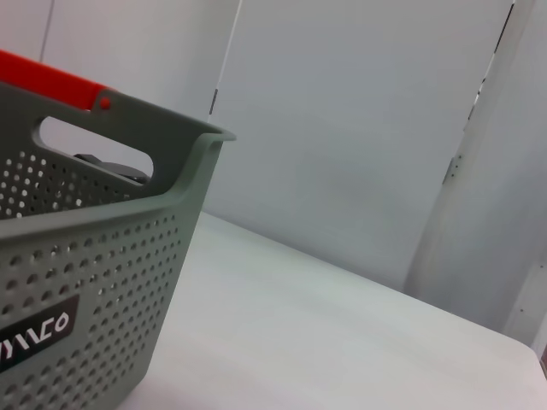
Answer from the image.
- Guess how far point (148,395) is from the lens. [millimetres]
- I'd estimate 374 mm.
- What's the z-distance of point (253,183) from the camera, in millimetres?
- Estimated at 897 mm.
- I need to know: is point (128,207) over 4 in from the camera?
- yep
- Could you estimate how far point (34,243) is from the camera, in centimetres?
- It's 20.1 cm away.
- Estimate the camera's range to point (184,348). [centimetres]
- That's 45.0 cm.
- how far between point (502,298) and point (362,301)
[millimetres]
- 287 mm or so.
